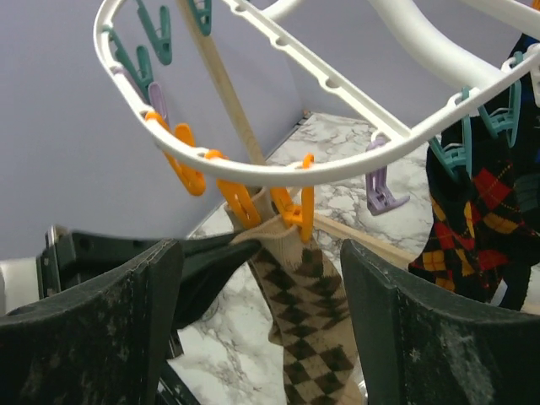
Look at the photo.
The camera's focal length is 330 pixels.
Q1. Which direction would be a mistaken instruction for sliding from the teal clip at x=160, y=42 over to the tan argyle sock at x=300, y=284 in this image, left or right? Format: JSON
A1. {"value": "left"}

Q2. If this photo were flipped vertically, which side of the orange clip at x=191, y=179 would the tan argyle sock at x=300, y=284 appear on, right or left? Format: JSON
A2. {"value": "right"}

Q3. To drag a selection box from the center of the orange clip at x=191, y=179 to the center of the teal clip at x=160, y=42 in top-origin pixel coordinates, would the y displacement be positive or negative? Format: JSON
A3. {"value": "negative"}

